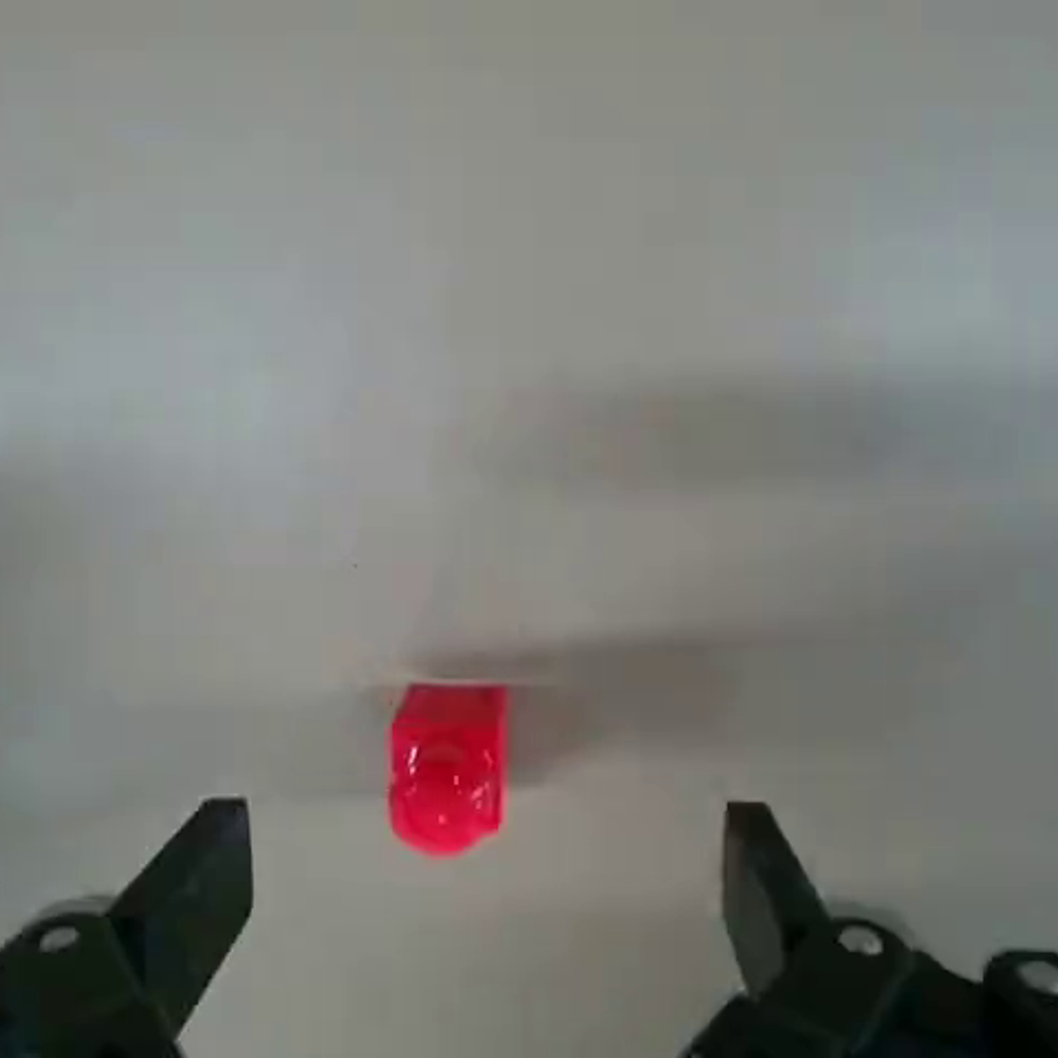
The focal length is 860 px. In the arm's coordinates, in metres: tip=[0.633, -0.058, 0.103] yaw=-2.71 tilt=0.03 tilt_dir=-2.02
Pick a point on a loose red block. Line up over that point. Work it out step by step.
Loose red block: at (450, 763)
Where the gripper would land: (507, 675)
Offset right in the image ≈ -0.014 m
Offset up in the image ≈ -0.016 m
Image right, in the arm's axes = (cos(yaw), sin(yaw)) = (cos(-2.71), sin(-2.71)) = (-0.908, -0.418)
Image up, in the arm's axes = (-sin(yaw), cos(yaw)) = (0.418, -0.908)
Move = offset right · image right + offset up · image up = -0.014 · (-0.908, -0.418) + (-0.016) · (0.418, -0.908) = (0.006, 0.020) m
Target = tip + move = (0.633, -0.058) + (0.006, 0.020) = (0.639, -0.038) m
Length of the move = √(0.006² + 0.020²) = 0.021 m
Already lined up (within 0.02 m)? 0.021 ≥ 0.02, so no
